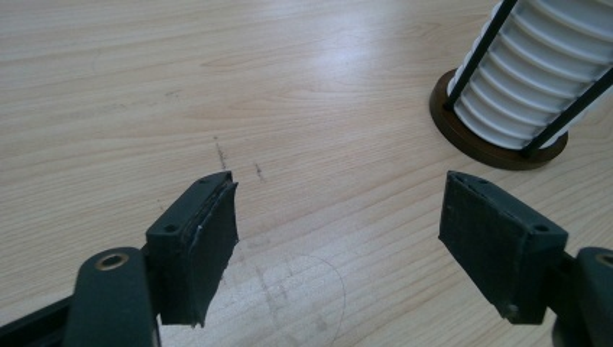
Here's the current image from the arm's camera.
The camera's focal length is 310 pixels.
A string stretched from the point at column 354, row 125 to the point at column 433, row 190 would measure 7.4 centimetres.
A string stretched from the point at column 302, row 282 to the point at column 188, row 220 would measure 11.3 centimetres.
A string stretched from the point at column 485, row 294 to the point at column 94, row 112 would measure 25.4 centimetres.
The distance from the camera to the point at column 433, row 190 is 21.4 centimetres.
The point at column 188, row 220 has a depth from the camera of 7.2 centimetres.
From the viewpoint of this photo, the point at column 302, row 282 is 17.1 centimetres away.
Of the point at column 354, row 125 and the point at column 485, row 294, the one farther from the camera is the point at column 354, row 125.
In camera coordinates, the point at column 32, row 123 has a depth of 21.1 centimetres.
